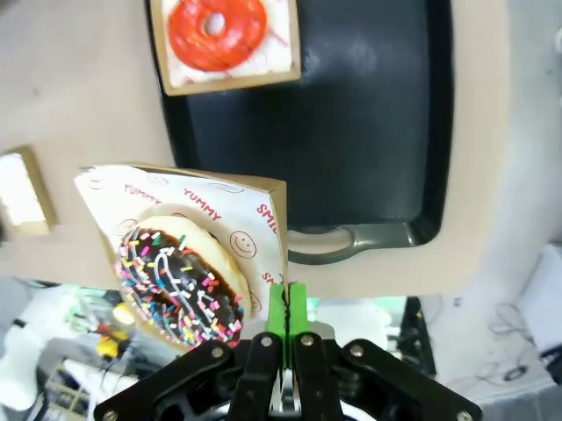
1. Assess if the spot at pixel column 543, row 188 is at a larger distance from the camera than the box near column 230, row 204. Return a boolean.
True
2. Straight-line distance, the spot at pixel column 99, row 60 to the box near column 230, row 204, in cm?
Approx. 30.7 cm
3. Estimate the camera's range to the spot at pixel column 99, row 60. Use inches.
Approx. 11.8 in
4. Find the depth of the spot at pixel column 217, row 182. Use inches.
Approx. 5.5 in
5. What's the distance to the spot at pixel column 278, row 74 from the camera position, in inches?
Approx. 10.4 in
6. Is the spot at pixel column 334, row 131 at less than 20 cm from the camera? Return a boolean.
False
